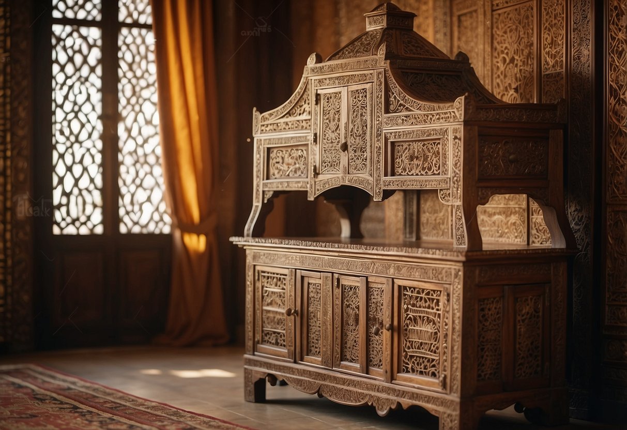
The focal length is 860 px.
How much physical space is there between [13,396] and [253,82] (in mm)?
3448

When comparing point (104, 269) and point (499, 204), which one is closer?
point (499, 204)

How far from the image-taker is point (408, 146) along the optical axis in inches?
179

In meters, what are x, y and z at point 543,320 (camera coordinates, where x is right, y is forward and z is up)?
(1.20, 4.48, -0.55)

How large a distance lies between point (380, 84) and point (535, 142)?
2.91 ft

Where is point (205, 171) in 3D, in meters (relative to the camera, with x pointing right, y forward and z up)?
(-0.92, 7.35, 0.37)

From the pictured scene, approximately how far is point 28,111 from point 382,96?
3.45 metres

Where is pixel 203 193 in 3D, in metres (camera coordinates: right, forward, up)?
(-0.94, 7.35, 0.19)

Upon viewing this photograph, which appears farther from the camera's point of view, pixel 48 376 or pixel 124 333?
pixel 124 333

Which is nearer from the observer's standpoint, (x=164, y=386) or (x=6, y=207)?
(x=164, y=386)

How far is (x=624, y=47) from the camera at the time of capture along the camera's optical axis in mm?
4605

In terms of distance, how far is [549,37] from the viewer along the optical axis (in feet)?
16.3

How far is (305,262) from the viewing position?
5078 mm

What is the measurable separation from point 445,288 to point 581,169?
118 centimetres

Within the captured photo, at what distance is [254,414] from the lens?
4.93 m

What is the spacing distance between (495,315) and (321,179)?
4.40 ft

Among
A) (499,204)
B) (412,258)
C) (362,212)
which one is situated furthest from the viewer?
(362,212)

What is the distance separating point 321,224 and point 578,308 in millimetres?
2945

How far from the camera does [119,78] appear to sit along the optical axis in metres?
7.28

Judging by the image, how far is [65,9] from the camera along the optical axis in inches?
280

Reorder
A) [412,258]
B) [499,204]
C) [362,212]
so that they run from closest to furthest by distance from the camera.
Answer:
1. [412,258]
2. [499,204]
3. [362,212]

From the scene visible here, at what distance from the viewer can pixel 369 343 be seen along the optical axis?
467cm

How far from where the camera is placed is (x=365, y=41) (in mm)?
4953
